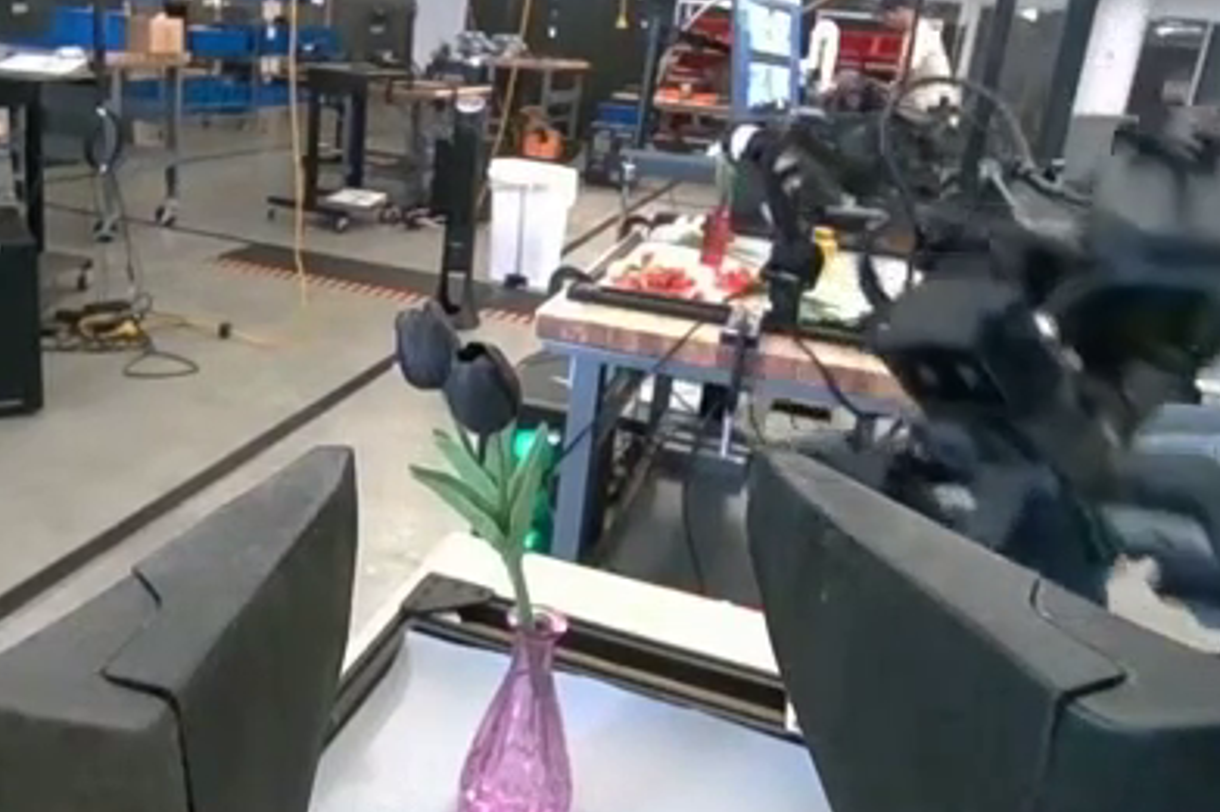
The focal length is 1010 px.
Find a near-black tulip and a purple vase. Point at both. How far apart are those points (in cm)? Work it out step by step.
Near-black tulip: at (483, 384), depth ≈ 47.3 cm
Purple vase: at (518, 757), depth ≈ 58.2 cm
Offset in the image plane ≈ 22.4 cm
Depth offset = 58.2 - 47.3 = 10.9 cm
Total distance = √(offset in the image plane² + depth offset²) = √(22.4² + 10.9²) = 24.9 cm
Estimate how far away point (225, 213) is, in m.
5.862
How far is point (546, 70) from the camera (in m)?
5.382
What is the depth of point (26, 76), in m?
3.619
